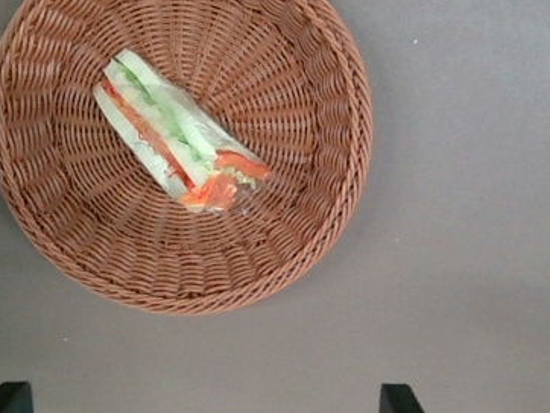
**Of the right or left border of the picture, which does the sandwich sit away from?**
right

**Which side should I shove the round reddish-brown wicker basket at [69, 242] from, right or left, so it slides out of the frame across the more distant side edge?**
left

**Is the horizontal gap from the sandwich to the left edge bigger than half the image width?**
no

